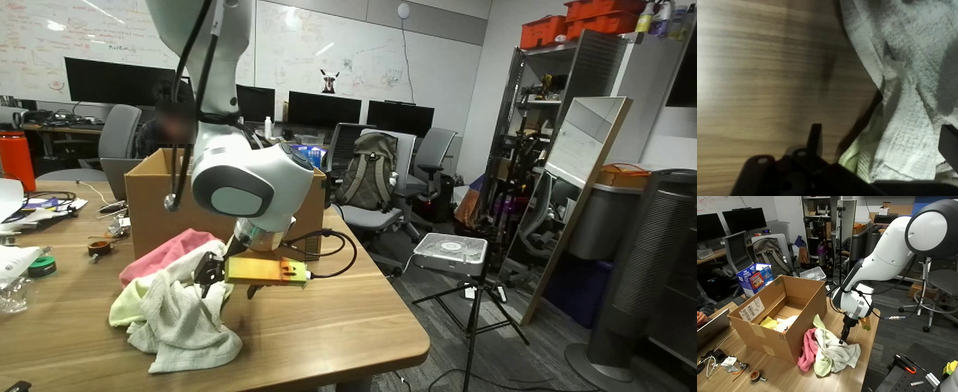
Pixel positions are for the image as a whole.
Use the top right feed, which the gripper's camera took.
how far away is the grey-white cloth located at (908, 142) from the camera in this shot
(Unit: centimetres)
Maybe 16.7 cm.
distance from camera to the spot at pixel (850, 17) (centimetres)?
Roughly 15.7 cm.
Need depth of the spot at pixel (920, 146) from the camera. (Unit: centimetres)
About 16.8 cm.
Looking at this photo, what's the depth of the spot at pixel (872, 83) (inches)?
I'd estimate 7.9 in.
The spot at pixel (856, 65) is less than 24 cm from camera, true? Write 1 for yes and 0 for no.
1
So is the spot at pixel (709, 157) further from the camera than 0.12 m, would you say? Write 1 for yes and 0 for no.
1
